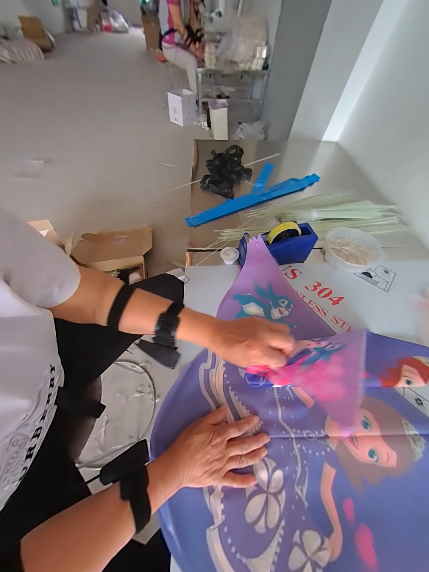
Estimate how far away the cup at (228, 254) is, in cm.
56.3
